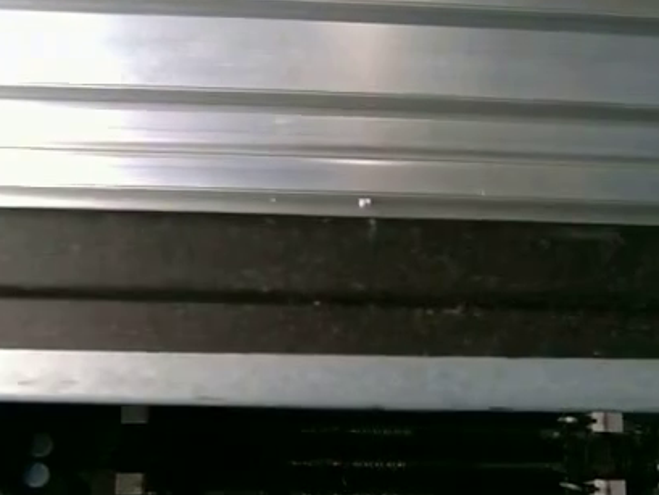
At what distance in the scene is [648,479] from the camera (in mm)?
203

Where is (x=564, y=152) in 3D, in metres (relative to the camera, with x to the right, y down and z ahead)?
(0.092, -0.037, 0.253)

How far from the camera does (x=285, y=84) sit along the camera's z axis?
0.834 feet

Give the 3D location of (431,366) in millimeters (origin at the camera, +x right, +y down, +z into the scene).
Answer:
(10, 11, 61)

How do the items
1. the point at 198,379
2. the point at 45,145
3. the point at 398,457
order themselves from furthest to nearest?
the point at 45,145, the point at 398,457, the point at 198,379

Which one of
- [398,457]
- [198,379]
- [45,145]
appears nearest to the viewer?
[198,379]

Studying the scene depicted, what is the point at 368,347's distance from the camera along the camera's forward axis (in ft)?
0.199

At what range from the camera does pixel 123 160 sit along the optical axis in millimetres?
245

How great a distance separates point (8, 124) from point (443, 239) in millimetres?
231

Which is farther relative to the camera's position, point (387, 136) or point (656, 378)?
point (387, 136)

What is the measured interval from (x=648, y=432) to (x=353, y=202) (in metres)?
0.131

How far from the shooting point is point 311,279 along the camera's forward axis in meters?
0.061

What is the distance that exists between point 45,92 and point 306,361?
0.747ft

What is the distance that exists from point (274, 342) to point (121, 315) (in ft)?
0.049

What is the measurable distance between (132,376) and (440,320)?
30 millimetres

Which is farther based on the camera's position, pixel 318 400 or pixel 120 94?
pixel 120 94

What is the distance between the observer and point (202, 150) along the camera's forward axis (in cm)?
24.8

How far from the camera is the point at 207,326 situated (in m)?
0.061

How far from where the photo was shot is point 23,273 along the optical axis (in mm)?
60

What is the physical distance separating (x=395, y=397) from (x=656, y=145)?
236 millimetres

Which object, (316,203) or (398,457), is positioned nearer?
(398,457)

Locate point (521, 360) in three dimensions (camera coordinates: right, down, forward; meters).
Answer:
(0.019, 0.011, 0.061)

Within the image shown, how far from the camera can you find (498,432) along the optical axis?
0.664 ft
